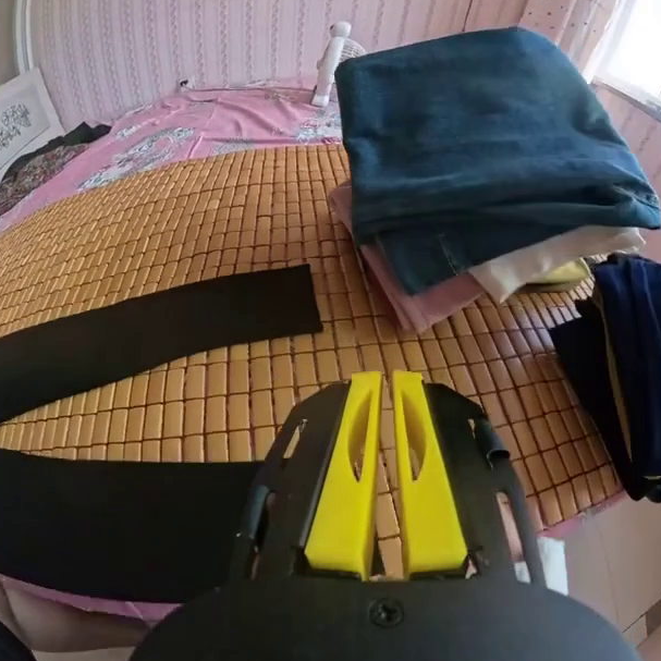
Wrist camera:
Of the point at <274, 252> and the point at <557, 142>, the one with the larger depth is the point at <274, 252>.
In the real scene, the point at <552, 206> and the point at <269, 230> are separated by 0.37 m, point to point.
Of the point at <340, 328> and the point at <552, 206>, the one in front from the camera's view is the point at <552, 206>.
The direct distance between the point at <557, 142> and the point at <274, 252> works out to 0.35 m.
The distance between the camera and the point at <503, 174> comes out to 0.19 m.
The estimated distance from the point at <340, 328> to the point at <503, 174> is 0.22 m.
